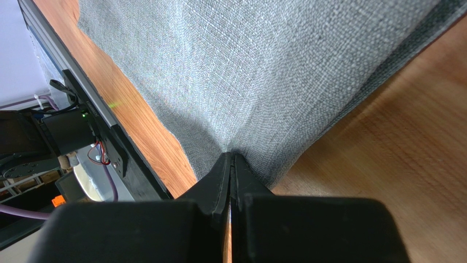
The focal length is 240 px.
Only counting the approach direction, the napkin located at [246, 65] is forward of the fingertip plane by 1.7 centimetres.
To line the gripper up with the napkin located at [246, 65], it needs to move 0.9 centimetres right.
